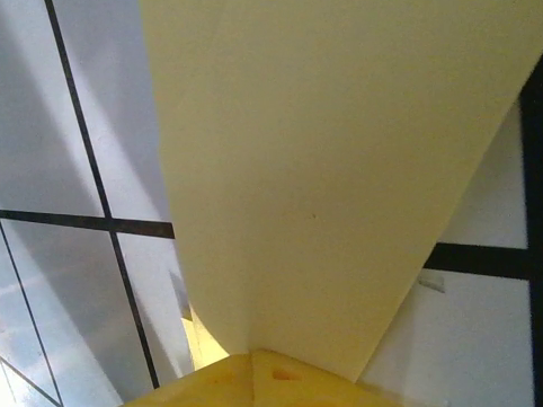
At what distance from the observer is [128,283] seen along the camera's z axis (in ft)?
0.397

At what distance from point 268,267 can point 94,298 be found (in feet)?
0.279

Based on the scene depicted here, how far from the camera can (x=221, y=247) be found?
0.088m

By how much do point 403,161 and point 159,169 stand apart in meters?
0.056

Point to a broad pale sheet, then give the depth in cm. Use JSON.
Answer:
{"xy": [344, 107], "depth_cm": 6.1}

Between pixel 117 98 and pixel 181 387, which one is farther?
pixel 117 98

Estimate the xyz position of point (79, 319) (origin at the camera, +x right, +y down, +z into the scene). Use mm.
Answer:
(-69, 42, 155)

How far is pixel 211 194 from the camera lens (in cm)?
8.5

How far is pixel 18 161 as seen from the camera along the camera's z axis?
0.487 feet

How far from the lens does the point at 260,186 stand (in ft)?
0.249

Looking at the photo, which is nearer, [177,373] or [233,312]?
[233,312]

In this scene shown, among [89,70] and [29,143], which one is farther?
[29,143]

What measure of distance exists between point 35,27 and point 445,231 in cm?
11.2

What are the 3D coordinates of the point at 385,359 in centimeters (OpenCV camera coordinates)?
(1.8, 2.5, 7.1)

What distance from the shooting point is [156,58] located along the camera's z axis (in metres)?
0.084

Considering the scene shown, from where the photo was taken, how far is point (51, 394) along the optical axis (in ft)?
0.697

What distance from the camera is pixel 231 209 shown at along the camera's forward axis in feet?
0.271

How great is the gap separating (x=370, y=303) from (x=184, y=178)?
0.144ft
